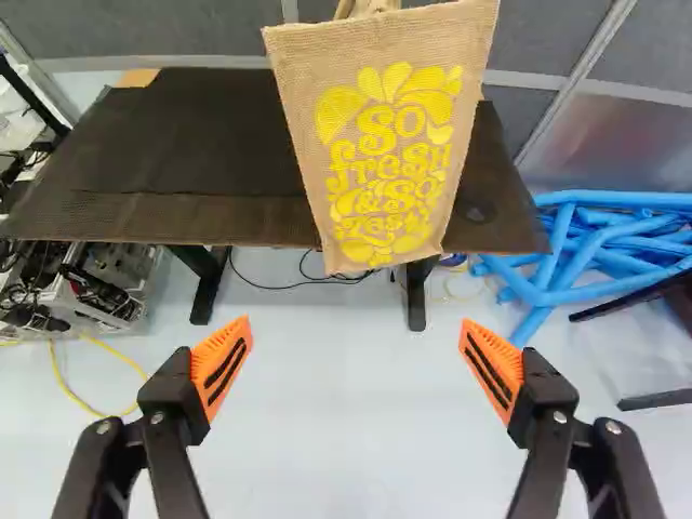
- point 211,492 vs the bag @ 395,162 farther: Point 211,492
- point 501,170 vs point 467,234 farther: Point 501,170
- point 454,316 vs point 447,26 farther: Point 454,316
- point 614,388 vs point 477,22 farther: Point 614,388
- line length the bag @ 395,162 to point 477,22: 0.145 m
